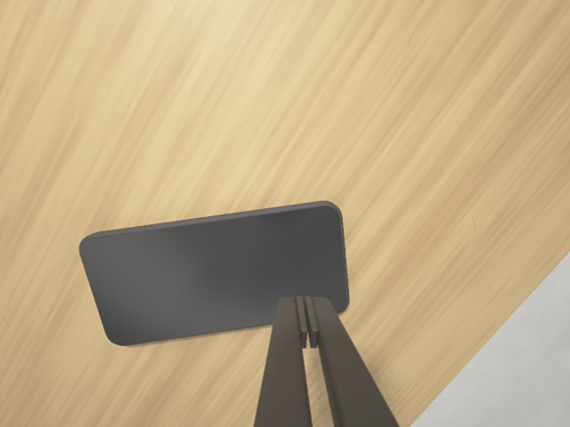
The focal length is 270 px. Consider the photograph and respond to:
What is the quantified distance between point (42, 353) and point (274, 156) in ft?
0.62

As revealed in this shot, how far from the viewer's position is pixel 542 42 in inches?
5.70

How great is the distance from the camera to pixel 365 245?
0.543 ft

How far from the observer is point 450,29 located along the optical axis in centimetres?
14.1

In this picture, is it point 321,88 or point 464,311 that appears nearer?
point 321,88

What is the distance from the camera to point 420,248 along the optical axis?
16.8cm

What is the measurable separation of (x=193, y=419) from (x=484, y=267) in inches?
8.57

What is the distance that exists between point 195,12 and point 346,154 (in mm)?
104

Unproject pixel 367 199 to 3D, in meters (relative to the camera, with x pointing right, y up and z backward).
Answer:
(0.048, 0.008, -0.159)

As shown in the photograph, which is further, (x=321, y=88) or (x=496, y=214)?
(x=496, y=214)

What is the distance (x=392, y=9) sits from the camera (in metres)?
0.14

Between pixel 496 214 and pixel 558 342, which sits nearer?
pixel 496 214

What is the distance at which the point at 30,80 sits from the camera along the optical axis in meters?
0.14

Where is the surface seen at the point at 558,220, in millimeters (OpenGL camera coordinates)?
(168, -4, -168)

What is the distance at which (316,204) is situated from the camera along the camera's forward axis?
15.1cm

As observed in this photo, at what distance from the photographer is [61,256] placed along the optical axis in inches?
6.22

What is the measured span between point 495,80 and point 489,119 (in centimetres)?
2.0
